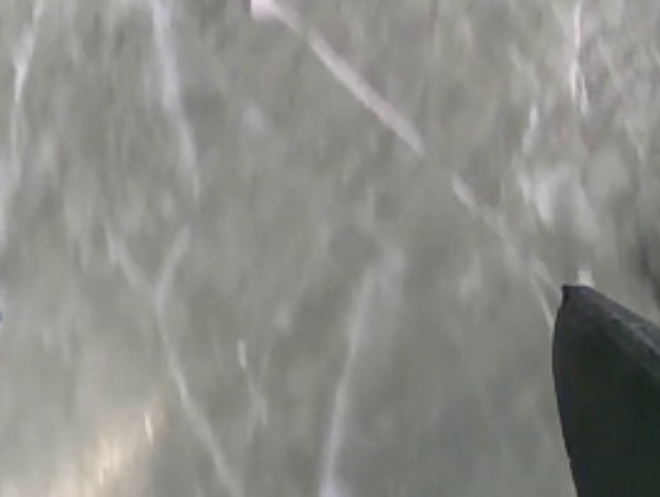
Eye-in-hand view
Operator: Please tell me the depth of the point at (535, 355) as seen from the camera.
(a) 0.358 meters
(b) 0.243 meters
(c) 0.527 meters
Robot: a
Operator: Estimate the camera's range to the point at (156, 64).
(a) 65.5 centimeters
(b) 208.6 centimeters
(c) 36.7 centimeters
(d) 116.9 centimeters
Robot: c
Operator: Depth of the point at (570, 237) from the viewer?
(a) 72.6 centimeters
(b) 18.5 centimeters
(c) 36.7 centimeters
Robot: c
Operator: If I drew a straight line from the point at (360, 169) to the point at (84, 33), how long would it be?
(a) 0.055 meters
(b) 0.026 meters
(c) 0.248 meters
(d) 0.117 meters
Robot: d
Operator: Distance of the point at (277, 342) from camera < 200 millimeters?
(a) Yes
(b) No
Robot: b
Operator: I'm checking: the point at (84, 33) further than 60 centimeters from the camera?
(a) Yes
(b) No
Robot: b
